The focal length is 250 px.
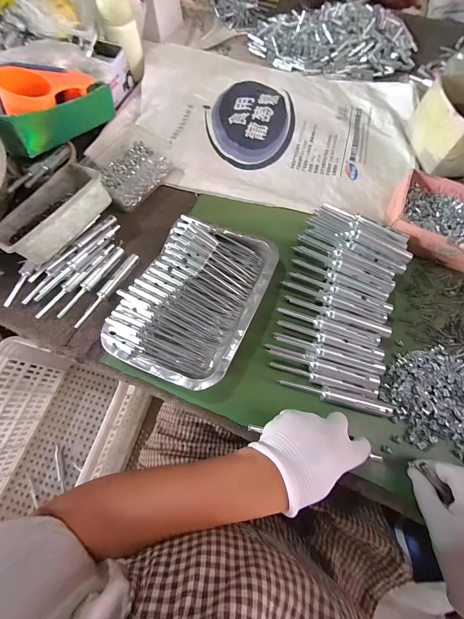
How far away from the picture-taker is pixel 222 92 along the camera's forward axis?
0.587 m

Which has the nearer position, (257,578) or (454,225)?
(257,578)

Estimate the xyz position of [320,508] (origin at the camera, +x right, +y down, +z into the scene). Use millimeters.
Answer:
(133, 297, 379)

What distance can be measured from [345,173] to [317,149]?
0.082 meters

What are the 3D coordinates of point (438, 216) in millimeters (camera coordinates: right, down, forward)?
(362, -162, 445)

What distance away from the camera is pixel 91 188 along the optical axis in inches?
15.05

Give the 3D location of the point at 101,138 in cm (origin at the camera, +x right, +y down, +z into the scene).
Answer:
(-26.3, -34.4, 51.2)

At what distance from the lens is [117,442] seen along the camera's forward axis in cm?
71.7

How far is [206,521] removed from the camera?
0.805ft

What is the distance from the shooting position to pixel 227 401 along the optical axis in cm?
33.9

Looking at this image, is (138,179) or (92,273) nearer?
(92,273)

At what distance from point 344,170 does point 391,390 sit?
0.414 meters

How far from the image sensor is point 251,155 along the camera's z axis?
519 mm

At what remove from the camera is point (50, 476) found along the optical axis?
78.6 cm

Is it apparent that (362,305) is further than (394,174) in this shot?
No

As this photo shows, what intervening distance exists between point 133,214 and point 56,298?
193mm

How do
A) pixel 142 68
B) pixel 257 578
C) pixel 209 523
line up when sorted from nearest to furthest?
pixel 257 578, pixel 209 523, pixel 142 68

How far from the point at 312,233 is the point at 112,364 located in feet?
1.215

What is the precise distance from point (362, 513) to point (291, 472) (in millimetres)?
284

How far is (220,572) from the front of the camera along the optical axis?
0.202 metres

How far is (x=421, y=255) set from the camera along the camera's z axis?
1.368 ft

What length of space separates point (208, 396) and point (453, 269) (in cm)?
43.9

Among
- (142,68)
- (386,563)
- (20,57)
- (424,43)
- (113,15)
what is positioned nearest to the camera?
(386,563)
